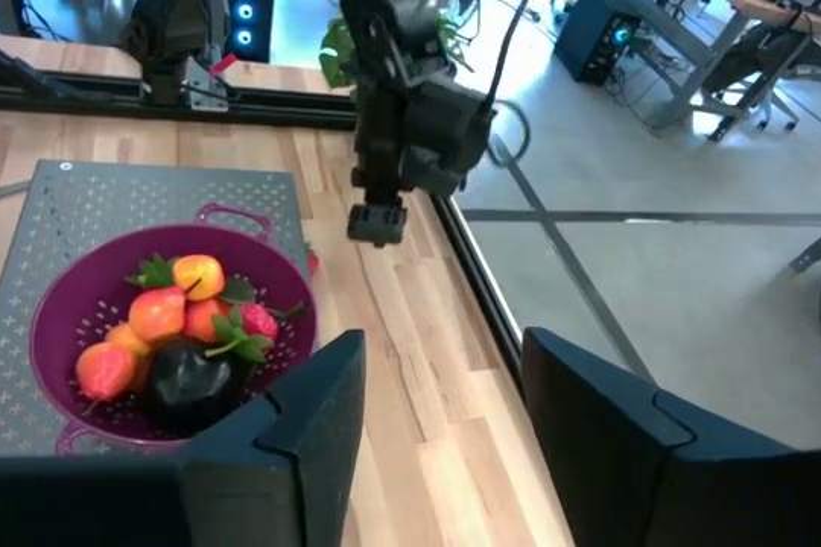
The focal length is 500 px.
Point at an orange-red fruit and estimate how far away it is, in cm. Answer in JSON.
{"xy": [199, 275], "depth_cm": 30.1}
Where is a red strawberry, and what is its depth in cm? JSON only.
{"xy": [260, 324], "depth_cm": 29.2}
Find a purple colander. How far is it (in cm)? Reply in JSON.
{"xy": [84, 304], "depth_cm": 29.6}
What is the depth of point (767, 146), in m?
3.691
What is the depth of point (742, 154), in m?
3.501
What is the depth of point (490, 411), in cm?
54.2
